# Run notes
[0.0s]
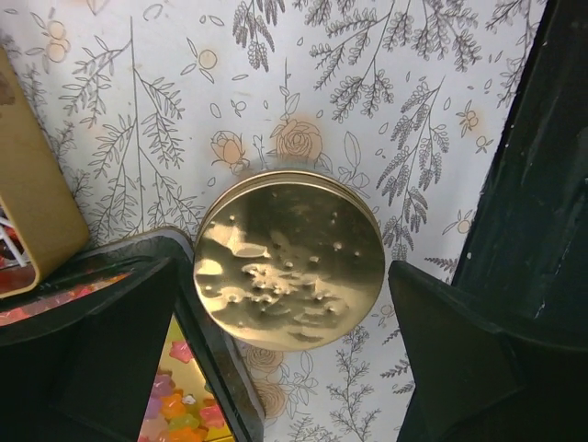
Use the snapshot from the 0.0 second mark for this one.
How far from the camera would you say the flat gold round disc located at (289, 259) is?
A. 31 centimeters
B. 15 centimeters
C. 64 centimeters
B. 15 centimeters
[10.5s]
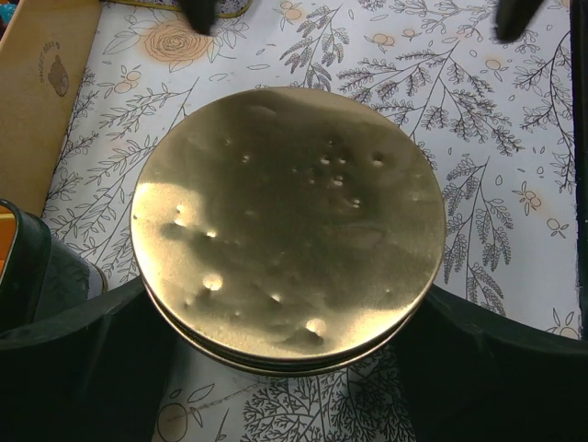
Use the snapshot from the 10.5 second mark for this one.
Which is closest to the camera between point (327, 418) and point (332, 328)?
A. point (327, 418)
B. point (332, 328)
B. point (332, 328)
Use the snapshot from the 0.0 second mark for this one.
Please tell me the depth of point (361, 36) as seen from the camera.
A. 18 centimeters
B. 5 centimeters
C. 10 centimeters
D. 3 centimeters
A. 18 centimeters
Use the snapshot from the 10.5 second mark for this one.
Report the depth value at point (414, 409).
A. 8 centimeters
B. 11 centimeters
B. 11 centimeters
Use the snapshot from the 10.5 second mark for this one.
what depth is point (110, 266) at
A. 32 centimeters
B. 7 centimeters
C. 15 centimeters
C. 15 centimeters
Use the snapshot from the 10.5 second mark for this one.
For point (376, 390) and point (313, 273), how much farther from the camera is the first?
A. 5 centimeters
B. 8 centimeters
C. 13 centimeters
A. 5 centimeters
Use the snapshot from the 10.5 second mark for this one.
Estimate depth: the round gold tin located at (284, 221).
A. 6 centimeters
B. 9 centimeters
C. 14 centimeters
B. 9 centimeters
